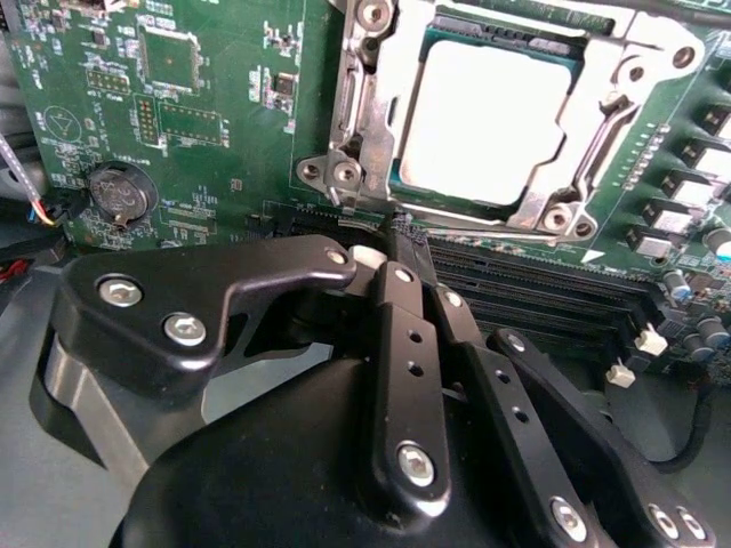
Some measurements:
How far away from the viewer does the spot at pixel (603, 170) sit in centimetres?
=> Maybe 13.5 cm.
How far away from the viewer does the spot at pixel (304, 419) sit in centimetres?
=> Maybe 7.2 cm.
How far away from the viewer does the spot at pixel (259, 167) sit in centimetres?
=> Maybe 15.2 cm.
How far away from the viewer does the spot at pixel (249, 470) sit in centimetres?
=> Maybe 6.0 cm.
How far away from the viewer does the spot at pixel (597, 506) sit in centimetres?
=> Maybe 8.4 cm.
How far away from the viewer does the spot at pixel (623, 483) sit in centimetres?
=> Maybe 8.2 cm.
